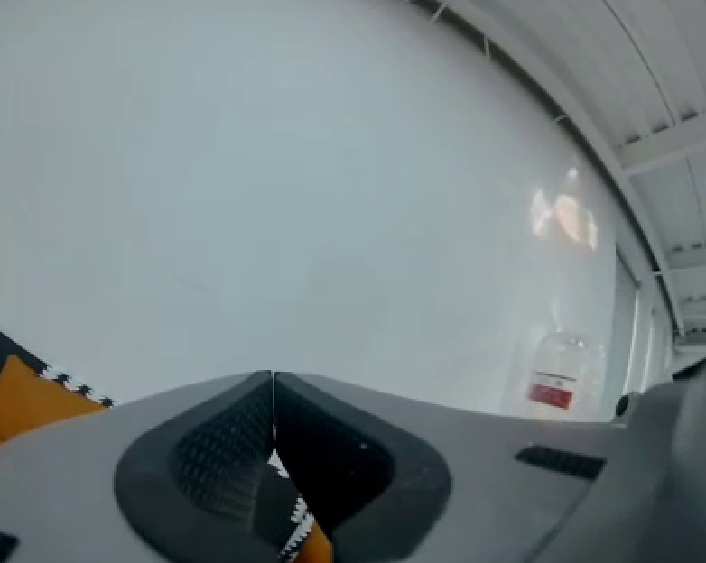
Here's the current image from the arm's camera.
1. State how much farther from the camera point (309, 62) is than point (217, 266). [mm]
142
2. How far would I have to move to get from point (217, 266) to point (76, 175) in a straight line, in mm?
491
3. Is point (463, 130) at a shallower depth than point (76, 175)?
No.
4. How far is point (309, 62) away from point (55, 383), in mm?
1244
